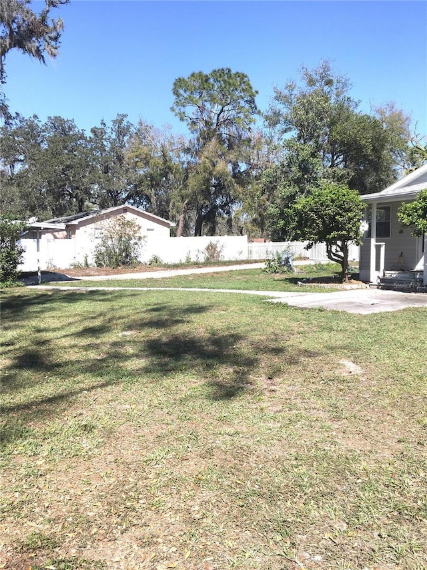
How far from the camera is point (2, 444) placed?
3.07 metres

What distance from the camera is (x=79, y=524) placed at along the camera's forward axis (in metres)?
2.18

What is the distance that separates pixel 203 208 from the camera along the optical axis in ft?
118

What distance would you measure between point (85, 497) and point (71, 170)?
117ft

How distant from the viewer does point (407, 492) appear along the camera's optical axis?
242cm

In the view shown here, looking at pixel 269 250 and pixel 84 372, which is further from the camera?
pixel 269 250

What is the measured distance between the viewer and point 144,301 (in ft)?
33.7

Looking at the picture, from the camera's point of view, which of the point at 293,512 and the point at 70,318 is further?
the point at 70,318

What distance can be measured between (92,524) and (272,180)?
26.1 metres

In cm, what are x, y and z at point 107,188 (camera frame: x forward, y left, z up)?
(3572, 902, 826)

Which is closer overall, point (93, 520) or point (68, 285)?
point (93, 520)

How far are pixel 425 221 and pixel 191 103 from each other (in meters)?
28.2

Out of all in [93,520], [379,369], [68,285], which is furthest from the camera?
[68,285]

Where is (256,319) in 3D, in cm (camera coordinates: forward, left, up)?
(748, -77, -61)

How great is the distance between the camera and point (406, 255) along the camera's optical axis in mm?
13742

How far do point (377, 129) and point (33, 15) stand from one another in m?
19.1

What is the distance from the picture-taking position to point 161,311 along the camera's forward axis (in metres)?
8.59

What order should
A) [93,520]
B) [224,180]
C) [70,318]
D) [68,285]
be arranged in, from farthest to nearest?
[224,180] → [68,285] → [70,318] → [93,520]

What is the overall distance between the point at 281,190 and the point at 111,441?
23.0m

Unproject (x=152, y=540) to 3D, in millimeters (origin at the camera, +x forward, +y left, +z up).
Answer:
(2072, 302, -1262)

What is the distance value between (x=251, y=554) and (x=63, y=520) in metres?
1.01

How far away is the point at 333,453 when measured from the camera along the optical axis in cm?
285

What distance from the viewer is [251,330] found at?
6.55m
